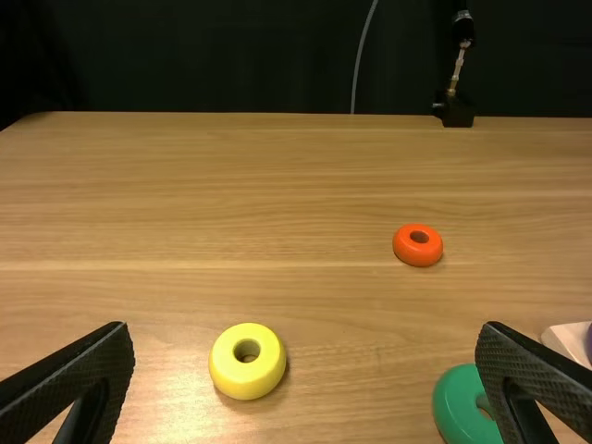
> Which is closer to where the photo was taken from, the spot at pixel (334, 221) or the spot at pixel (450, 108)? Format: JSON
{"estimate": "spot at pixel (334, 221)"}
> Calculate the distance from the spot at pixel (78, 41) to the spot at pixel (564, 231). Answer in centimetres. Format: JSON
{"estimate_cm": 76}
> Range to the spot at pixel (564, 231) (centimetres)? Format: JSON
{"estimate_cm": 36}
